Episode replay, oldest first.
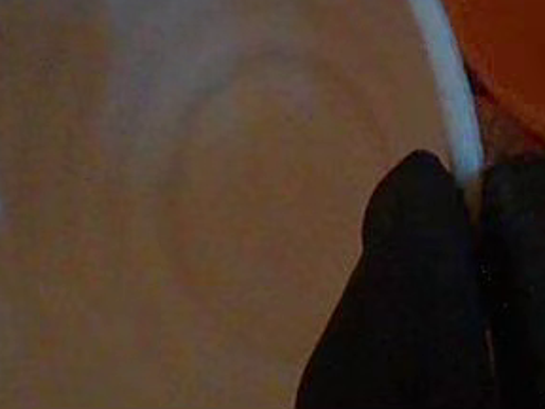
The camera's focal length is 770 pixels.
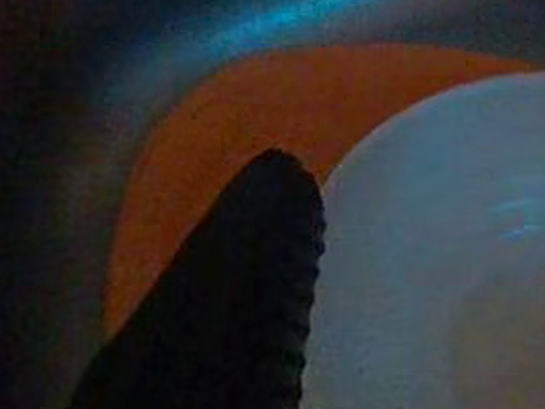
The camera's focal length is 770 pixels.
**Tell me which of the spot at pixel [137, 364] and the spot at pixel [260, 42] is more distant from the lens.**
The spot at pixel [260, 42].

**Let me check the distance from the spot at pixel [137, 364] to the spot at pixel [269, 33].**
28.2cm.

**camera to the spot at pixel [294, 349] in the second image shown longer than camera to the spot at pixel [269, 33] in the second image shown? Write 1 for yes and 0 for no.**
0

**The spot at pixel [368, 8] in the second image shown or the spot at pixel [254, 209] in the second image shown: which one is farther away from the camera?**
The spot at pixel [368, 8] in the second image shown.

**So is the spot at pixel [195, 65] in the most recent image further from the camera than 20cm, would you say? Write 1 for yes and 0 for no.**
1

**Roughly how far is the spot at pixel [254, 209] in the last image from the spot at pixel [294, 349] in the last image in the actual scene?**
1.6cm.

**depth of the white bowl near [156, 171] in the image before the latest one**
18.4cm.

